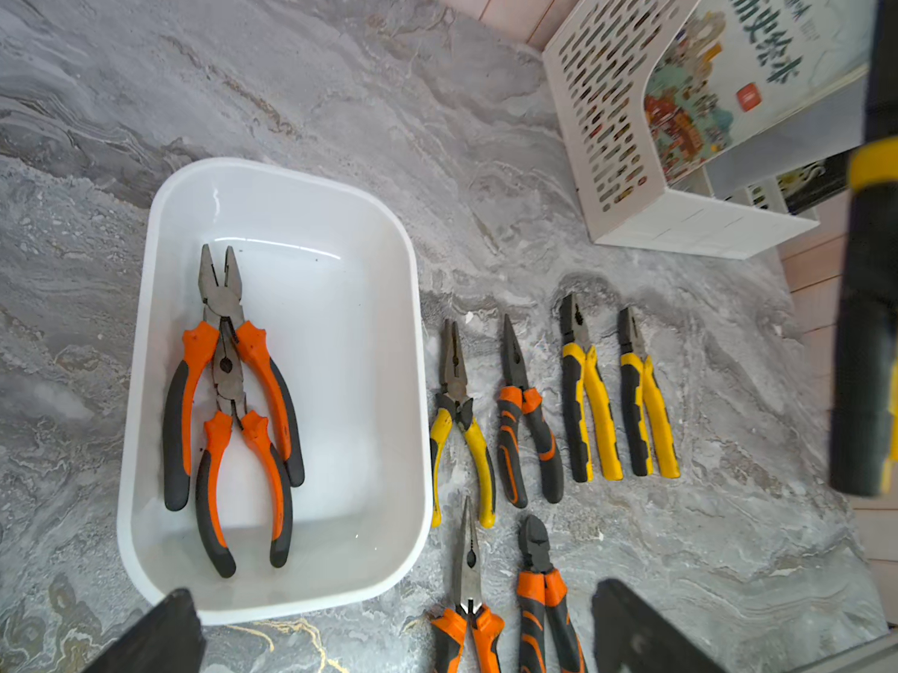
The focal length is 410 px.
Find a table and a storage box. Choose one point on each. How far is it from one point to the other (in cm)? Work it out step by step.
Table: at (17, 250), depth ≈ 25.0 cm
Storage box: at (416, 374), depth ≈ 26.5 cm
Difference across the image ≈ 25.8 cm
Depth difference = 26.5 − 25.0 = 1.5 cm
Total distance = √(difference across the image² + depth difference²) = √(25.8² + 1.5²) = 25.8 cm
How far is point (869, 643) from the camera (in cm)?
48.5
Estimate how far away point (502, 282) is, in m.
0.40
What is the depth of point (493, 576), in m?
0.32
